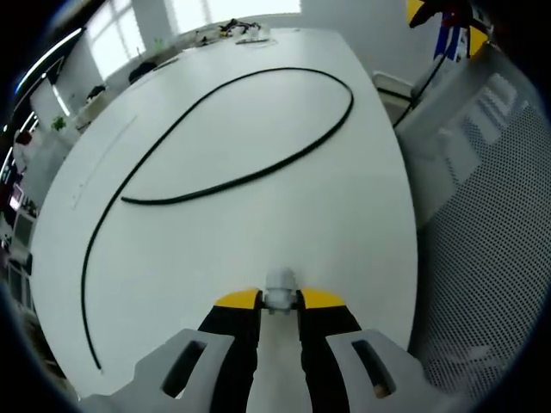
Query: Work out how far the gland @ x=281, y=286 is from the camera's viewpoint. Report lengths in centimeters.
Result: Roughly 10.6 centimetres.
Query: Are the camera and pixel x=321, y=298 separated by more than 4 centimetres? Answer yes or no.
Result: Yes.
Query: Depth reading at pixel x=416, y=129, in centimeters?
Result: Roughly 18.2 centimetres.
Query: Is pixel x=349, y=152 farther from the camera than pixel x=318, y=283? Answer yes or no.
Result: Yes.
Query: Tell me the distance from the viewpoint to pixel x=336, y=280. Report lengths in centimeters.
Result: Roughly 13.0 centimetres.
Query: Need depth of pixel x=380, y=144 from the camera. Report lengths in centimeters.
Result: Roughly 19.9 centimetres.
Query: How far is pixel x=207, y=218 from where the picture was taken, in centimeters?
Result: Roughly 16.3 centimetres.
